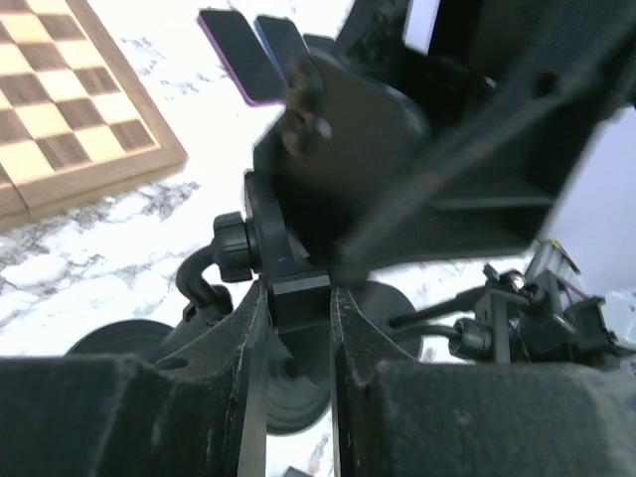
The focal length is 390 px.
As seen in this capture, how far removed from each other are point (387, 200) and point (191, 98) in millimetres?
388

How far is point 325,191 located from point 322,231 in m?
0.016

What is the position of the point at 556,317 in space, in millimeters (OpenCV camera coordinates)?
(184, 58, 301)

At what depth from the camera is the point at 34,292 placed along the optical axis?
0.946ft

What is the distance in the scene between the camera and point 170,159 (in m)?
0.367

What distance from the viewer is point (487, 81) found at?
0.150 metres

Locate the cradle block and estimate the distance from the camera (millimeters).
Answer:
(298, 296), 129 millimeters

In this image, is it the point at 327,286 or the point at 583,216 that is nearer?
the point at 327,286

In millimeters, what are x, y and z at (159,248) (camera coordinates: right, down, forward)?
(-147, 5, 354)

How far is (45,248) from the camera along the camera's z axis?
0.303 m

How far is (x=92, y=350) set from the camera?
0.287 metres

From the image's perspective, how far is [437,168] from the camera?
0.385ft

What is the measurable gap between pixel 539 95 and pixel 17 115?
36.6 cm

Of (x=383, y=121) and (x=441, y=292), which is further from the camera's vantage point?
(x=441, y=292)

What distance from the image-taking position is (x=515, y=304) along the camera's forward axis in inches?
9.70

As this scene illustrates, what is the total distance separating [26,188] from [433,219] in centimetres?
30.7

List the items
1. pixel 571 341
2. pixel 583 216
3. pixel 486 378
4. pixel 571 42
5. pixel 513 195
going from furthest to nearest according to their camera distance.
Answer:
1. pixel 583 216
2. pixel 571 341
3. pixel 513 195
4. pixel 571 42
5. pixel 486 378

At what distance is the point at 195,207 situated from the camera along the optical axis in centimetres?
39.0
